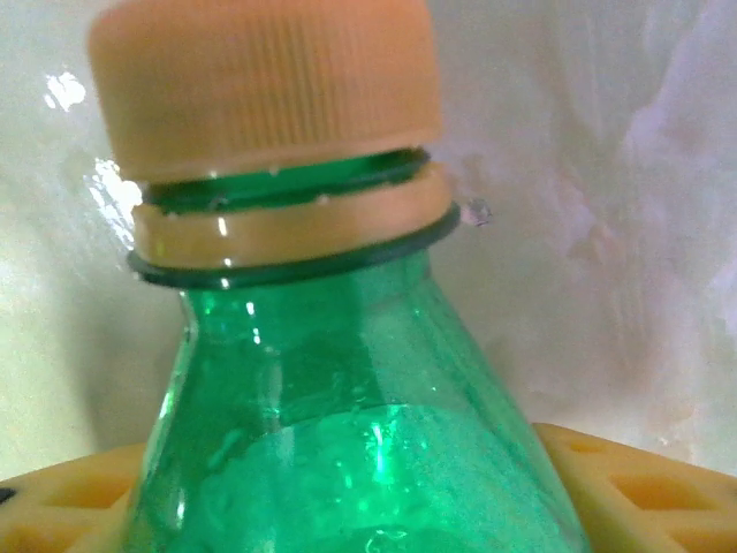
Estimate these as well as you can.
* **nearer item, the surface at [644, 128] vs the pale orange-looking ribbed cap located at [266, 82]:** The pale orange-looking ribbed cap located at [266, 82].
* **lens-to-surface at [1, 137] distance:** 6.6 centimeters.
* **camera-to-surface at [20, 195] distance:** 6.9 centimeters.
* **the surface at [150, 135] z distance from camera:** 6.0 centimeters.
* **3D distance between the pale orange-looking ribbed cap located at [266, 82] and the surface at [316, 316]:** 3.1 centimeters.
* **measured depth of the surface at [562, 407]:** 9.6 centimeters.
